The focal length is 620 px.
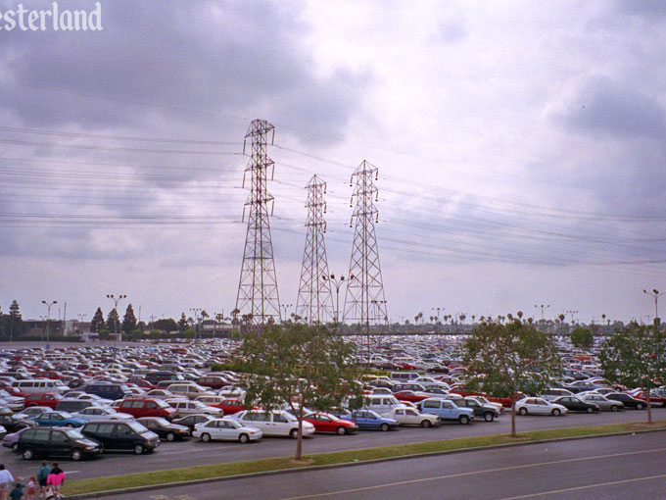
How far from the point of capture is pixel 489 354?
113ft

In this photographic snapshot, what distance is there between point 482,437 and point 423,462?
22.1 ft

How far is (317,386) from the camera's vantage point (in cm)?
2690

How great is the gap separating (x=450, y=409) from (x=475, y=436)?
720cm

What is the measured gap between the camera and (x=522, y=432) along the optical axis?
34703 millimetres

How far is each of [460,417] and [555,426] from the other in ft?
19.8

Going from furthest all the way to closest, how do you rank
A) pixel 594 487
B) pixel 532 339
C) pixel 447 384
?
1. pixel 447 384
2. pixel 532 339
3. pixel 594 487

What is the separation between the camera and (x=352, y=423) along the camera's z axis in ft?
121

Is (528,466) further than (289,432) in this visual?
No

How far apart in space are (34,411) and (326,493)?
2626 cm

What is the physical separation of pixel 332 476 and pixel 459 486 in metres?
5.02

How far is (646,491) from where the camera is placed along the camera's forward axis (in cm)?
2135

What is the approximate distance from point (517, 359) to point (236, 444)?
1677 centimetres

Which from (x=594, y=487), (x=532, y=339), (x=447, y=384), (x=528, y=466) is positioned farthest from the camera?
(x=447, y=384)

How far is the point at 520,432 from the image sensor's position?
34860 millimetres

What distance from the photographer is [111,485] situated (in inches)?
870

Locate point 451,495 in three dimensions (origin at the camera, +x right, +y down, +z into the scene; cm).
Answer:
(405, 836, 2090)

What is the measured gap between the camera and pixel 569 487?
71.6 feet

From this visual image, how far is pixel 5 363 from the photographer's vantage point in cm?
7659

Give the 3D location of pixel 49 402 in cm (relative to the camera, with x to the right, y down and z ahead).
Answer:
(-2024, 1089, 4433)

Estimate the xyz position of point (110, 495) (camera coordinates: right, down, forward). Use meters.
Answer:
(-7.66, 8.44, 21.31)

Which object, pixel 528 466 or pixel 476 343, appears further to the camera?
pixel 476 343

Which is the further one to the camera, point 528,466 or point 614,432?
point 614,432
